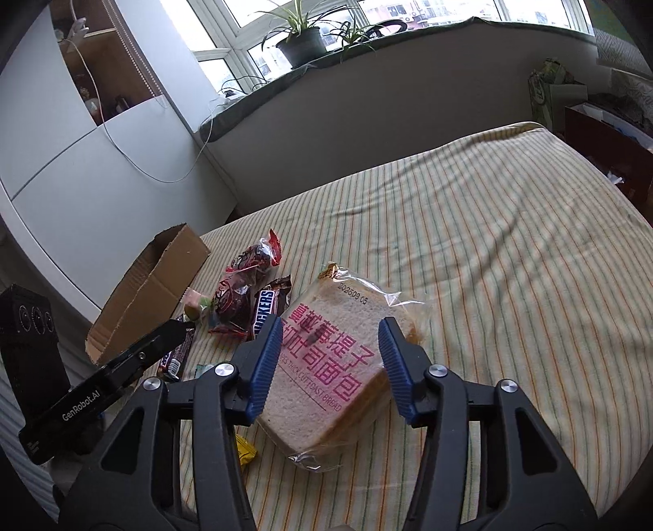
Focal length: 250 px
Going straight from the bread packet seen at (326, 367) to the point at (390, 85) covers 27.9 inches.
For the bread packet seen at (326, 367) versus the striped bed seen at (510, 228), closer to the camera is the bread packet.
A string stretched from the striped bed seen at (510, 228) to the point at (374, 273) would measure 5.0 inches.
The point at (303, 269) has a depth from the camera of 9.8 inches.
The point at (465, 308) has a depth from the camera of 5.8 inches.
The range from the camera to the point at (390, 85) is 22.0 inches.
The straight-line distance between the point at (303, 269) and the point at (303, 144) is 23.5 inches.
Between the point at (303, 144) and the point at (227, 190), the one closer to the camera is the point at (303, 144).
